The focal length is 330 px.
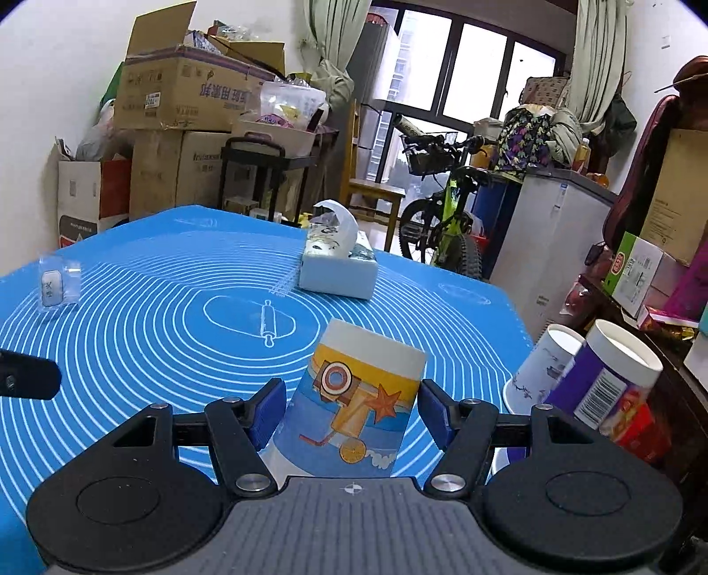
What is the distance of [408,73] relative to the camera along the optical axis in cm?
244.2

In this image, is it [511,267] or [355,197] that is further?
[355,197]

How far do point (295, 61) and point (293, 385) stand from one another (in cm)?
199.8

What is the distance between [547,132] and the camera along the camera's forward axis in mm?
1433

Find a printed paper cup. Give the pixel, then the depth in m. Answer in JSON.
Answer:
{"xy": [354, 406], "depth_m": 0.120}

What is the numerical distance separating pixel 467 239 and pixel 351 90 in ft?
4.28

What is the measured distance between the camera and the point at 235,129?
762mm

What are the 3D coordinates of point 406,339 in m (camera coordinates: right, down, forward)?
(0.056, 0.029, 0.344)

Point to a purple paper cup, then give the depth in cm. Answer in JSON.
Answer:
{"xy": [606, 376], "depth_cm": 13.8}

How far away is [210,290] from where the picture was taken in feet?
1.11

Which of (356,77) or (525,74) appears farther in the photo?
(525,74)

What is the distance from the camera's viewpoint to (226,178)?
2.725ft

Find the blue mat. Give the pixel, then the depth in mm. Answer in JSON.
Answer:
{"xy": [155, 332], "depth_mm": 255}

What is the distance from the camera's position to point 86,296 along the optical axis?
26.7 centimetres

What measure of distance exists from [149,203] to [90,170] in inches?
11.25

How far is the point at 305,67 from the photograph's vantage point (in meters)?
1.53

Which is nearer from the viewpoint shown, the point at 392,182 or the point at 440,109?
the point at 440,109

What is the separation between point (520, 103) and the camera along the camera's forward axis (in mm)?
1917

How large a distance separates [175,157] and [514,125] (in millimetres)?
1828

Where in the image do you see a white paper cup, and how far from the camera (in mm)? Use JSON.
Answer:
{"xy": [542, 367], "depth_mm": 243}

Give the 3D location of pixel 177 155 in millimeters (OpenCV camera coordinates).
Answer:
(-465, -414, 721)
